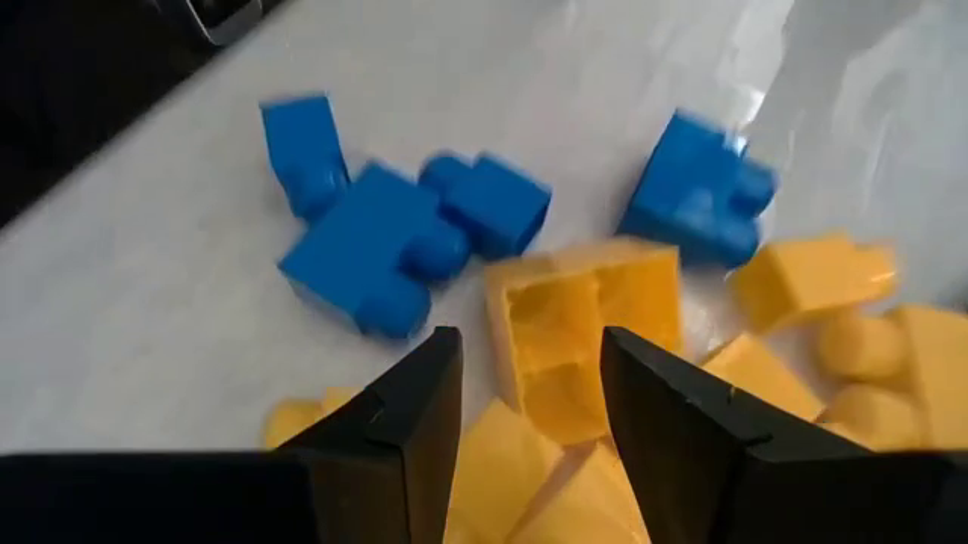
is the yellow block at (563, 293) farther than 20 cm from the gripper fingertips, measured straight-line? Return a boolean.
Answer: false
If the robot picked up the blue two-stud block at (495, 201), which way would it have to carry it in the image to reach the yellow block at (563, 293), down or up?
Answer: down
